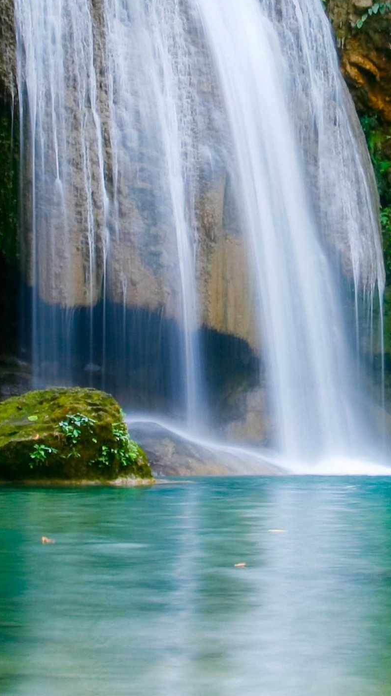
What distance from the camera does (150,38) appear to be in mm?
13151

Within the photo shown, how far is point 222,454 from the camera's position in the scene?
11246 millimetres

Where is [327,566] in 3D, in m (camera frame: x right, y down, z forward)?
(0.54, 0.89, 4.90)

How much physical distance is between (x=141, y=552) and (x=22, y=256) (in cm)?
684

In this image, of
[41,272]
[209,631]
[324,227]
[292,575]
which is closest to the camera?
[209,631]

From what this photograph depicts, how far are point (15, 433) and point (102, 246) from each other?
134 inches

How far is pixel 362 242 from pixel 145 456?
5.97 meters

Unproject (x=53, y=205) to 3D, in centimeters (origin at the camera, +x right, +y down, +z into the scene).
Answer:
(-143, -143, 1177)

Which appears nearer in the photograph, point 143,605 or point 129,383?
point 143,605

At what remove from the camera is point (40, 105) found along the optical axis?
11984 millimetres

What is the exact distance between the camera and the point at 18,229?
11659 millimetres

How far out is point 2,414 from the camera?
31.1ft

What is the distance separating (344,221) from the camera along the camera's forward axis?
1454 cm

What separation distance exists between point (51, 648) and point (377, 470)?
9334 millimetres

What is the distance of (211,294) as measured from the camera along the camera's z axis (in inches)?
501

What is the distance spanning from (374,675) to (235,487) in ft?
21.0

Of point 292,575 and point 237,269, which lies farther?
point 237,269

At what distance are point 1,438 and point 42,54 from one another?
4.88 metres

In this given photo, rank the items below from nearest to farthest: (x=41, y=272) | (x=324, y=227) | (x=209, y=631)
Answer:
(x=209, y=631)
(x=41, y=272)
(x=324, y=227)

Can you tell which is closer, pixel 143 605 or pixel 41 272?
pixel 143 605

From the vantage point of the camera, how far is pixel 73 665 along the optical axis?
2990 mm

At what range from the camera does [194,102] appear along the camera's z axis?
1324cm

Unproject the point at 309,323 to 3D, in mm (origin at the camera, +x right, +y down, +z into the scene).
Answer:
(1313, -289, 13649)
